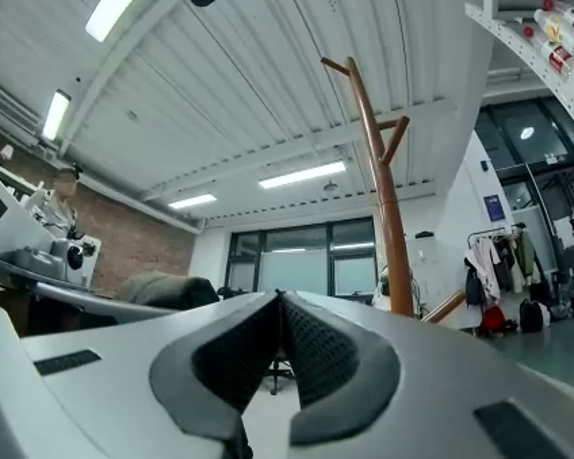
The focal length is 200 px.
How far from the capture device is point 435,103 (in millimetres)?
1641

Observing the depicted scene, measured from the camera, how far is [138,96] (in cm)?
170.8

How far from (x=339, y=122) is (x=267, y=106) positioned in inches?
33.44

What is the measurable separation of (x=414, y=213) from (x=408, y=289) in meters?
3.578

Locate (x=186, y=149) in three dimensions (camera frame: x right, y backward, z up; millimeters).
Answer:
(-1493, -2643, 1134)

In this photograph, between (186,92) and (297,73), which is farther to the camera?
(186,92)

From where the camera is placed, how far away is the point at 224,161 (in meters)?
2.876

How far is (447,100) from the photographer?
1.578 m

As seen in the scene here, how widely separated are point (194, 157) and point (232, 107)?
1237 mm

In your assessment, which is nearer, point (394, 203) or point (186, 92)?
point (394, 203)

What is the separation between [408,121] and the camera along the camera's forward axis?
279 millimetres

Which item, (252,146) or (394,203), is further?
(252,146)

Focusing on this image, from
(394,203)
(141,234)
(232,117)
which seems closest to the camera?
(394,203)

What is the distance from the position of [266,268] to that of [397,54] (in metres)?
4.335

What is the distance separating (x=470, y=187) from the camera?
2.828 metres

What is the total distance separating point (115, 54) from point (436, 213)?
4635mm

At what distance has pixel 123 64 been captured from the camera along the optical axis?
1.288 meters

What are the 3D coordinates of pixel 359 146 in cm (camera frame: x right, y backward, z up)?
(99.1, -251.7, 108.5)

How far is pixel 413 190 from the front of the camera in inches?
128.49

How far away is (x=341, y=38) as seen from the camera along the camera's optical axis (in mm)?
1205

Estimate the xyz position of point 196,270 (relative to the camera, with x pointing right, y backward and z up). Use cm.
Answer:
(-225.1, -496.7, -107.8)

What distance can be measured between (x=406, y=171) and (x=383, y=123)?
124.55 inches

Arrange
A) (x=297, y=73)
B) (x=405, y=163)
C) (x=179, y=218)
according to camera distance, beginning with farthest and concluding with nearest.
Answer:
(x=179, y=218), (x=405, y=163), (x=297, y=73)
